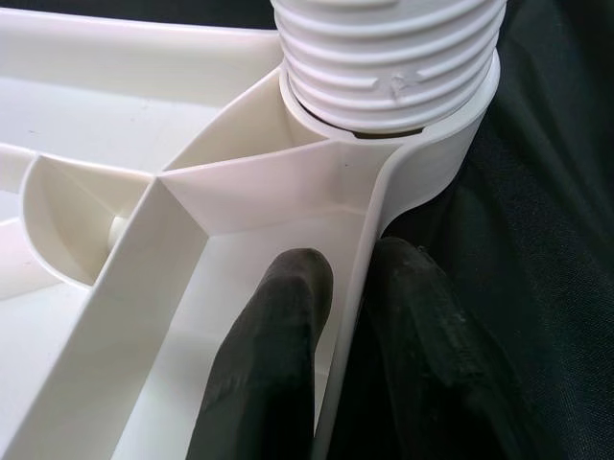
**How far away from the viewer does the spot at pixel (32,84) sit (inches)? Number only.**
8

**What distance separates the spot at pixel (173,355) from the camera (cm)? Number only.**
13

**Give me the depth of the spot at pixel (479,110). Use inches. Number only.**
4

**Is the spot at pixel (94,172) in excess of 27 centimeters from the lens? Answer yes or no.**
No.

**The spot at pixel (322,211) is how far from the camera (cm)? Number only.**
13

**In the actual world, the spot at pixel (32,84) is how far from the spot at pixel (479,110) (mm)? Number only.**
207

